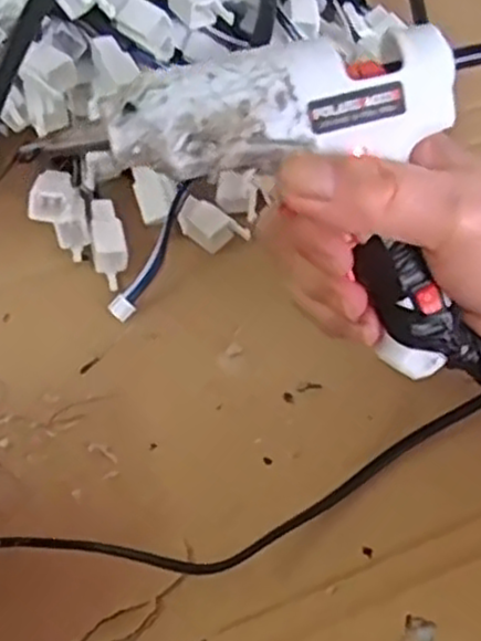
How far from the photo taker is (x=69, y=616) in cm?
27.3

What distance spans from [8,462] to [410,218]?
17.7 centimetres

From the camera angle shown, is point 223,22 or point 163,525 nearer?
point 163,525

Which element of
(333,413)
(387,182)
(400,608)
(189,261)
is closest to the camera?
(387,182)

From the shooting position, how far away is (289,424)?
1.040 feet

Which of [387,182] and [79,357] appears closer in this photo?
[387,182]

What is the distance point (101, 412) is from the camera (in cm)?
32.0

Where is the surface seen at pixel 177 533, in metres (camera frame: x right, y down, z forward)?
(-0.023, 0.078, 0.291)

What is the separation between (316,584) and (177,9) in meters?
0.259

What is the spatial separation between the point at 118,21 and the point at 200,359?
0.149 meters

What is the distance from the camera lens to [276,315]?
340 millimetres

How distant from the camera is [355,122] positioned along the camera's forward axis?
0.240 meters

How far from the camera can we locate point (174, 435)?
314mm

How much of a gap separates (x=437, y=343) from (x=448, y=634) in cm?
10.2

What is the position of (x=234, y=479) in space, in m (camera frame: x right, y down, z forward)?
(-0.002, 0.061, 0.304)

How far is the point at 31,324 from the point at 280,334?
104 mm

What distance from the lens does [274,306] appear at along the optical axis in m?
0.342

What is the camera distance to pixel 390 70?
0.792ft

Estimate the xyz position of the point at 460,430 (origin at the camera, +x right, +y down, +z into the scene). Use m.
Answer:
(0.086, 0.043, 0.309)

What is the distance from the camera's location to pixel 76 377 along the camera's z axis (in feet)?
1.082

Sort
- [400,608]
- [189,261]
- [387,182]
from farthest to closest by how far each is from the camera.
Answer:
[189,261] → [400,608] → [387,182]

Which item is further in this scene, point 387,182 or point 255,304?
point 255,304

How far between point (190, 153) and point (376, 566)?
0.158 metres
